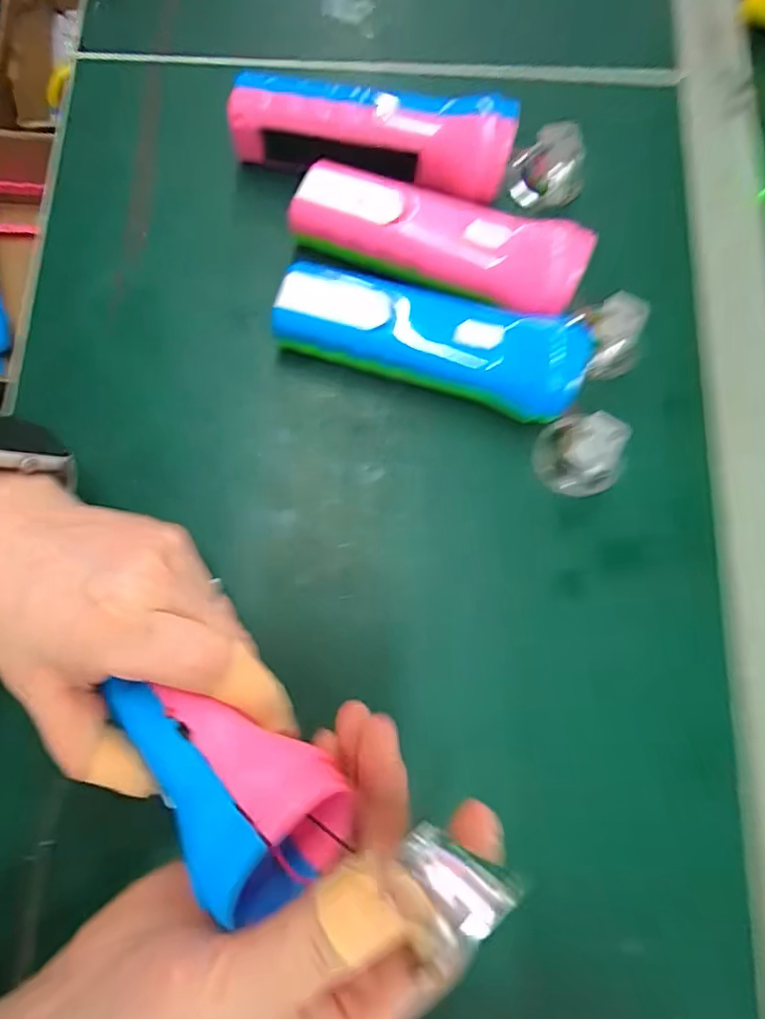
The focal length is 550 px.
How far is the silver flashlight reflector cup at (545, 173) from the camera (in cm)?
32.6
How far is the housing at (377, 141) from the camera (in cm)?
31.8
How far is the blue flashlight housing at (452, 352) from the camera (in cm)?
29.6
